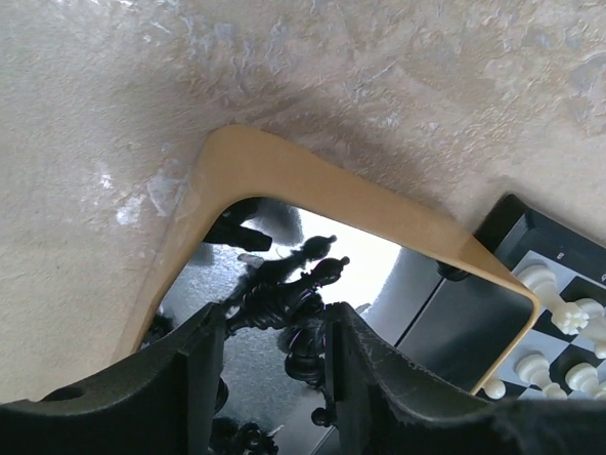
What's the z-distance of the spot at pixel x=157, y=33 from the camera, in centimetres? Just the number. 12.7
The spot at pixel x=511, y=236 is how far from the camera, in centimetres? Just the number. 17.2
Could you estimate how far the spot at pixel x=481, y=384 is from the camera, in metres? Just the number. 0.156
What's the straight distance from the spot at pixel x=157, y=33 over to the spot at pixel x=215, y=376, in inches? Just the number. 3.9
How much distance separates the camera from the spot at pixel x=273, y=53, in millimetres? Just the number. 136
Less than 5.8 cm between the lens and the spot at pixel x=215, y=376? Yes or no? no
